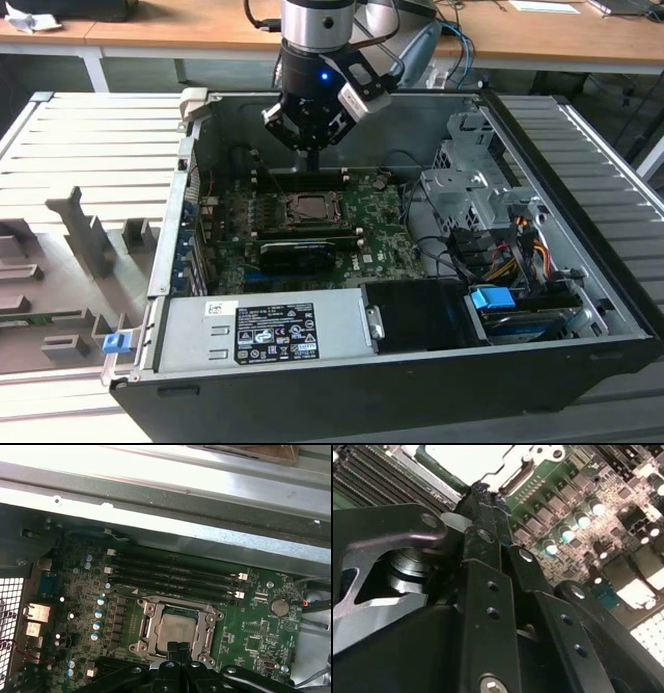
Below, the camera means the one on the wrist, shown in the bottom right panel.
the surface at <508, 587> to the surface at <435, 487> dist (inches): 5.9
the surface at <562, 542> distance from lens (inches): 10.5
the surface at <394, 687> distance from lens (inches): 2.5
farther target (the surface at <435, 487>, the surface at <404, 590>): surface at <435, 487>
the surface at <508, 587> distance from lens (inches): 3.8
